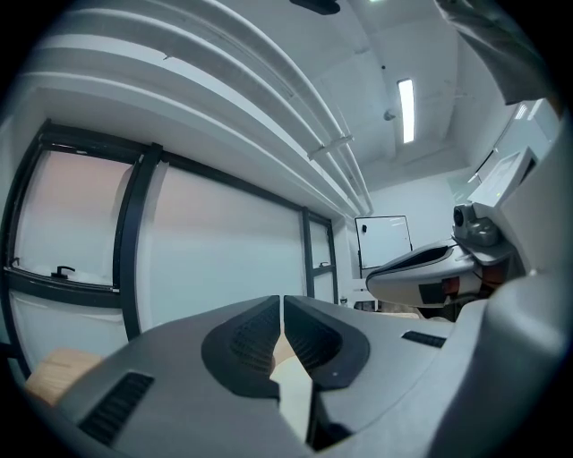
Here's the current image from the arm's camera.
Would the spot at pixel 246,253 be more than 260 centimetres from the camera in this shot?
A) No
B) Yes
A
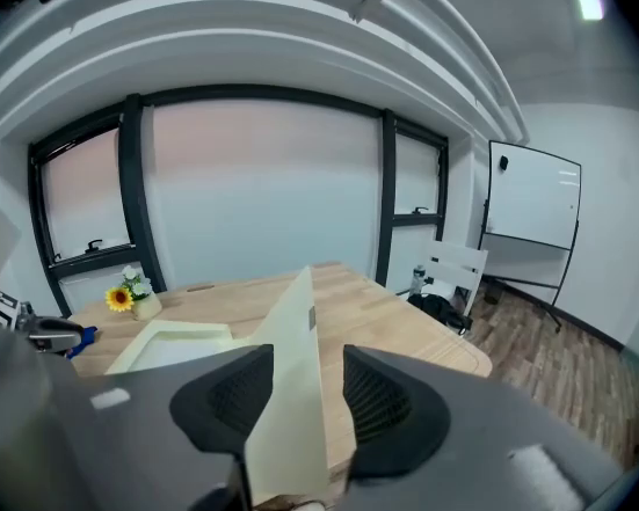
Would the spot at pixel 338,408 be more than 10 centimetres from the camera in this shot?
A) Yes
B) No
A
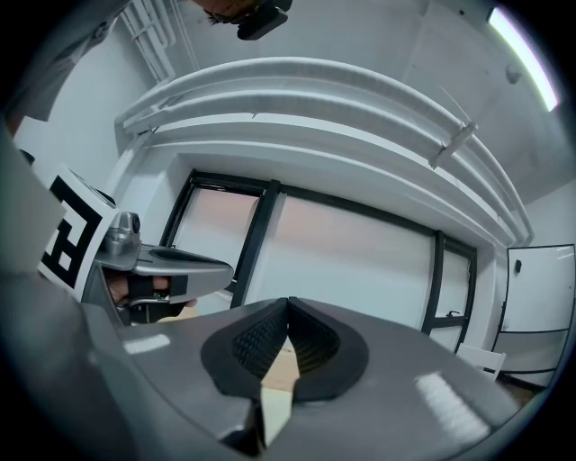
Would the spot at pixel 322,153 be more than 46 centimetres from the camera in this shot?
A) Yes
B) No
A
